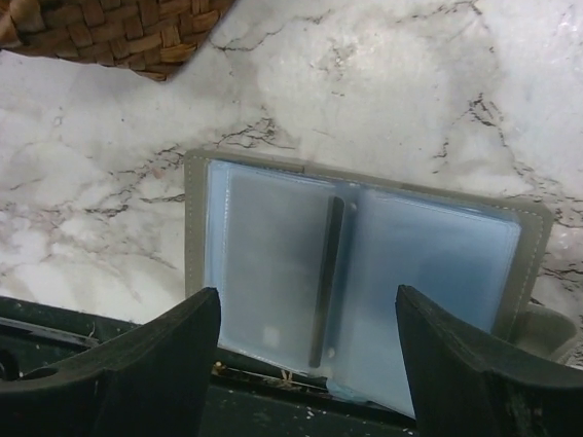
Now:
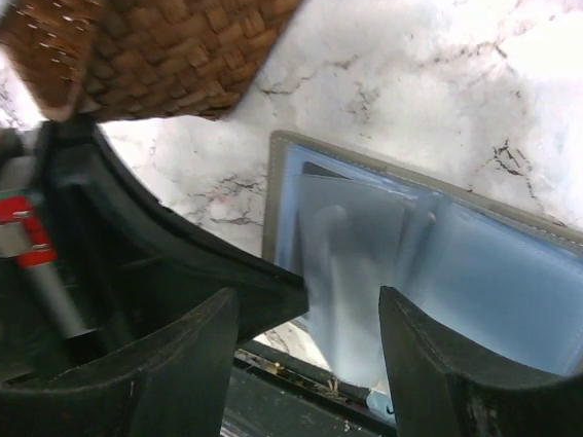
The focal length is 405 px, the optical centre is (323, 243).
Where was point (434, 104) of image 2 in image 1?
[411, 59]
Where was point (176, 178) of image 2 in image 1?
[92, 153]
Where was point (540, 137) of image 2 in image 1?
[511, 89]
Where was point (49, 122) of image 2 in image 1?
moved
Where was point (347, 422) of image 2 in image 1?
[309, 408]
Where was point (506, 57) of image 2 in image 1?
[481, 14]
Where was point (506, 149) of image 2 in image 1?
[480, 102]
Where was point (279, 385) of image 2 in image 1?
[224, 385]
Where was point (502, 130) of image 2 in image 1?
[476, 83]
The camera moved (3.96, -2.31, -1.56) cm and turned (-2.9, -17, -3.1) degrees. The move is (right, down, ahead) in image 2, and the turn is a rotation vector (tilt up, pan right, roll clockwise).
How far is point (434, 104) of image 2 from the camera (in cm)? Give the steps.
Match in image 1: (411, 59)
Lens distortion: small
With the camera's turn undone = (411, 59) rotated by (2.9, 17, 3.1) degrees = (567, 18)
Disparity in x = 567 - 434 = 133 px
Pixels from centre = 567 - 323 = 244 px
Depth = (focal length * move right - pixels from centre * move ahead) / disparity = (405 * 3.96 - 244 * (-1.56)) / 133 = (1603.8 - (-380.64)) / 133 = 1984.44 / 133 = 14.9 cm
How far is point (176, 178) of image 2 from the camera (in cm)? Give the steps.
Match in image 1: (92, 153)
Lens distortion: small
With the camera's turn undone = (92, 153) rotated by (2.9, 17, 3.1) degrees = (235, 134)
Disparity in x = 235 - 176 = 59 px
Pixels from centre = 235 - 323 = -88 px
Depth = (focal length * move right - pixels from centre * move ahead) / disparity = (405 * 3.96 - (-88) * (-1.56)) / 59 = (1603.8 - 137.28) / 59 = 1466.52 / 59 = 24.9 cm
